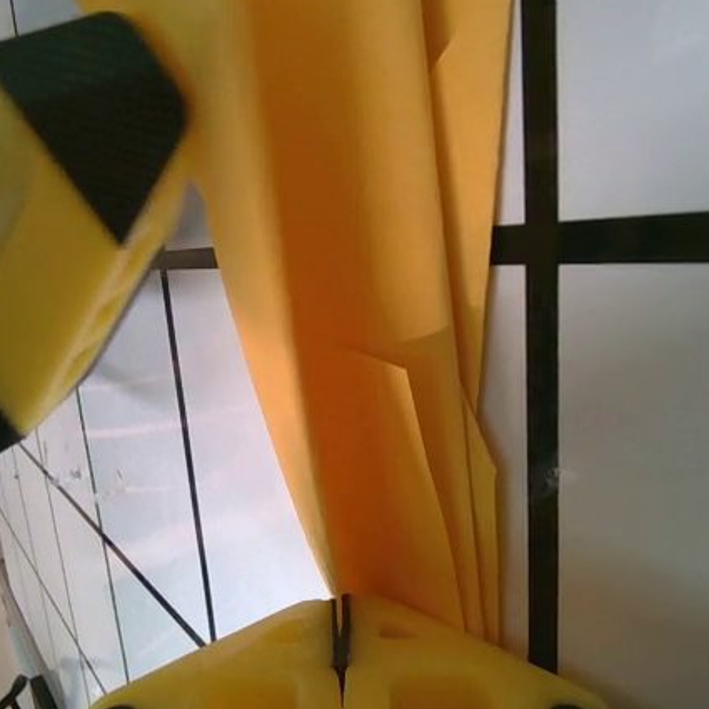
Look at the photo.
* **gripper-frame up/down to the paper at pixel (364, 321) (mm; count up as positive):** 44
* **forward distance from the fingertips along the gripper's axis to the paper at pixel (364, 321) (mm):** 8
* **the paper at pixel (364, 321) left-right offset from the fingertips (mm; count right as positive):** 2
